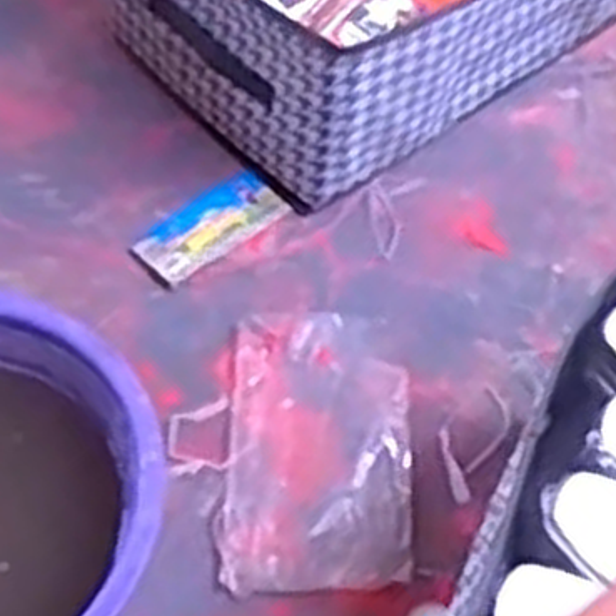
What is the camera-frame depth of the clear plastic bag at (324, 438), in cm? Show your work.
Edges: (311, 312), (311, 592)
True size parallel to the image plane ≈ 20.0 cm
Size in the image = 592 - 312 = 280 px
Focal length ≈ 1330 px
Distance = focal length · true size / size in the image = 1330 · 20.0 / 280 = 95.0 cm
